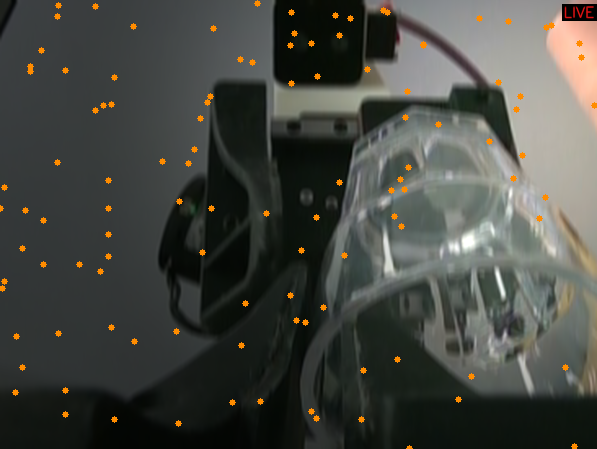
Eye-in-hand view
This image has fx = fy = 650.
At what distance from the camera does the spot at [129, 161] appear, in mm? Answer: 858
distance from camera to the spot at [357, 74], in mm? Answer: 294
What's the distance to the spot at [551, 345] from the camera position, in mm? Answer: 132
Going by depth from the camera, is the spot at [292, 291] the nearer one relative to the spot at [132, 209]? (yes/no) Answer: yes
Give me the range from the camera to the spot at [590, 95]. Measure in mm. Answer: 425
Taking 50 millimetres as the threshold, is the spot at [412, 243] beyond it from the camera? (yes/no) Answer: yes
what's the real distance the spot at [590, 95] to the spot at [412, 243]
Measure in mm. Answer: 364
